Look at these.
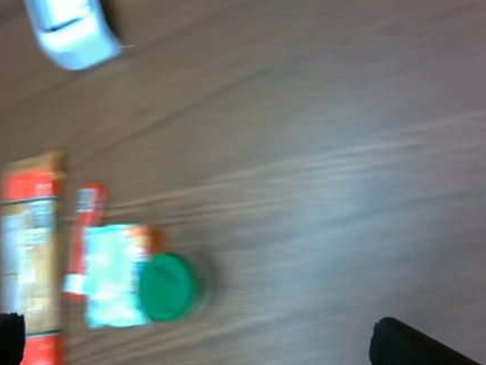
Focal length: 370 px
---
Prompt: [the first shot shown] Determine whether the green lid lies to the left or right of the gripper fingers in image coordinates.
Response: Left

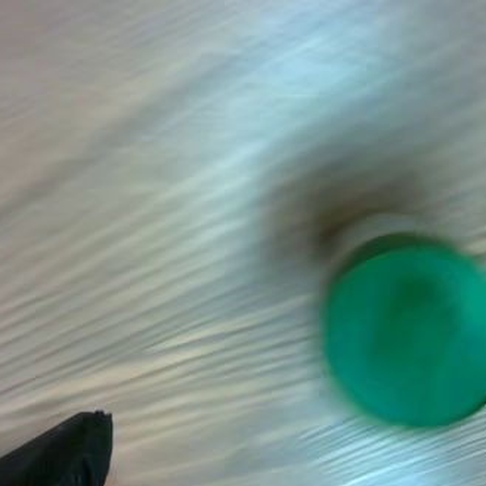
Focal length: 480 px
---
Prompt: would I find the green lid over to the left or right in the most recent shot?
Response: Right

